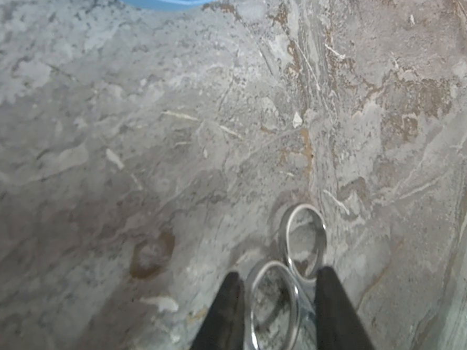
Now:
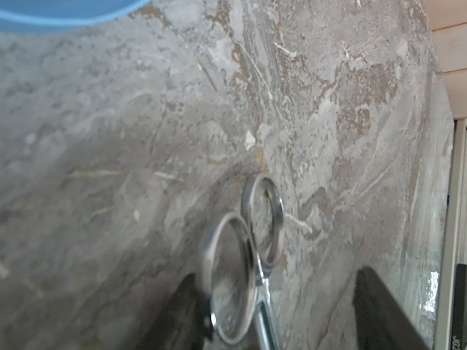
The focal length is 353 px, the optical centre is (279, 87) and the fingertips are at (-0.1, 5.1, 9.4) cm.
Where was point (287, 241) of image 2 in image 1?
[325, 213]
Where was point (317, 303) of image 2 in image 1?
[349, 278]
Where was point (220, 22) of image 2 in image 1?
[279, 22]
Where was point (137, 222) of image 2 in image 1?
[205, 159]
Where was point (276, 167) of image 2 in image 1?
[319, 148]
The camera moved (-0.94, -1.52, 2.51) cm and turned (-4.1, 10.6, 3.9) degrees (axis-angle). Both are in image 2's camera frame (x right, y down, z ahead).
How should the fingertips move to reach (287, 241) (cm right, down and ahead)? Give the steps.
Match in image 1: (325, 213)
Lens distortion: small
With the camera's turn undone = (325, 213) rotated by (4.1, -10.6, -3.9) degrees = (267, 183)
Parallax in y = 183 − 241 = -58 px
Pixels from centre = 183 − 87 = 96 px
Depth = (focal length × move down − pixels from centre × move ahead) / parallax = (353 × (-1.52) − 96 × 2.51) / (-58) = (-536.56 − 240.96) / (-58) = -777.52 / (-58) = 13.4 cm
Right of the camera ≈ 0.3 cm
Down from the camera ≈ 5.5 cm
From the fingertips = (right, down, depth) − fingertips = (0.3, 5.5, 13.4) − (-0.1, 5.1, 9.4) = (0.4, 0.4, 4.0) cm
Between the fingers? no
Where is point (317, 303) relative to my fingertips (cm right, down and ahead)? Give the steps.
Match in image 1: (349, 278)
Lens distortion: small
With the camera's turn undone = (349, 278) rotated by (4.1, -10.6, -3.9) degrees = (293, 240)
Parallax in y = 240 − 303 = -63 px
Pixels from centre = 240 − 87 = 153 px
Depth = (focal length × move down − pixels from centre × move ahead) / parallax = (353 × (-1.52) − 153 × 2.51) / (-63) = (-536.56 − 384.03) / (-63) = -920.59 / (-63) = 14.6 cm
Right of the camera ≈ 1.6 cm
Down from the camera ≈ 8.3 cm
From the fingertips = (right, down, depth) − fingertips = (1.6, 8.3, 14.6) − (-0.1, 5.1, 9.4) = (1.7, 3.2, 5.2) cm
Between the fingers? no
